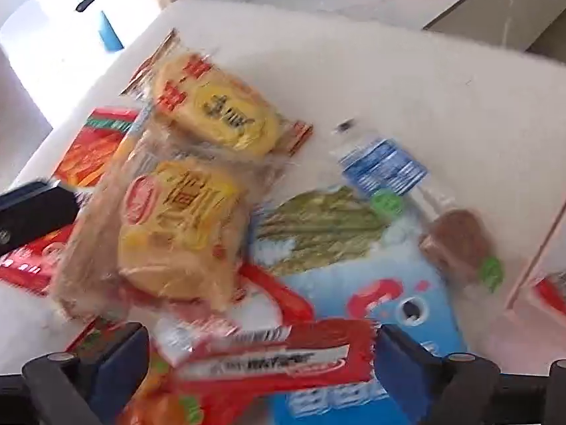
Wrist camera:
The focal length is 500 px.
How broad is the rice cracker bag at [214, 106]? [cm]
4.3 centimetres
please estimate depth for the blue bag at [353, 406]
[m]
0.186 metres
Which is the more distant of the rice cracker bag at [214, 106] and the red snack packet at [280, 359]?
the rice cracker bag
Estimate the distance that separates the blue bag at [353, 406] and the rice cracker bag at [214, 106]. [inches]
6.6 inches
